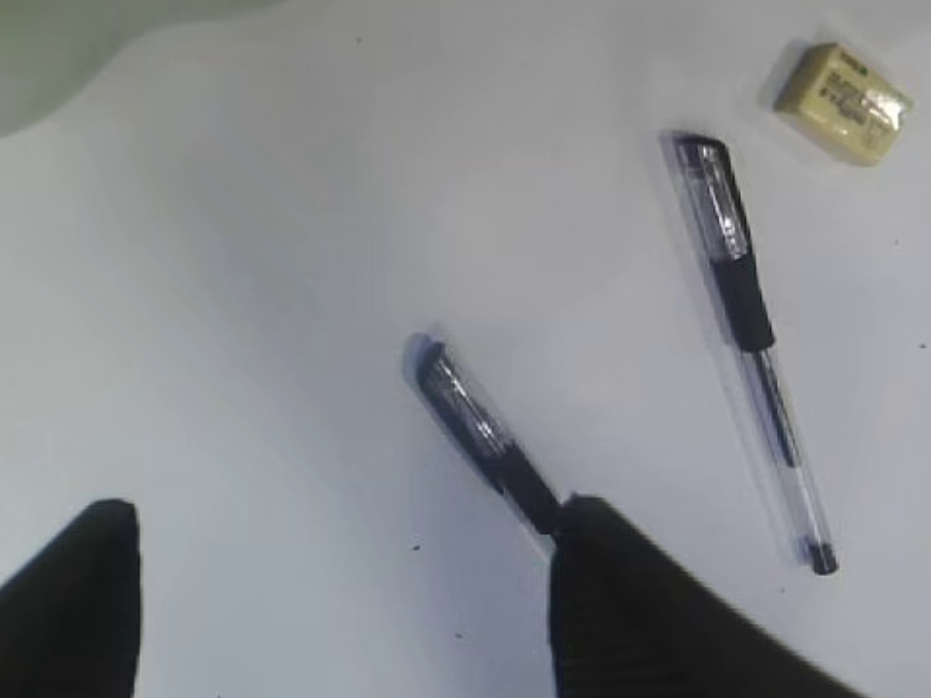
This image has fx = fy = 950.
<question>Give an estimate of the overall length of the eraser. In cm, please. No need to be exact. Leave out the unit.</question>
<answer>4</answer>
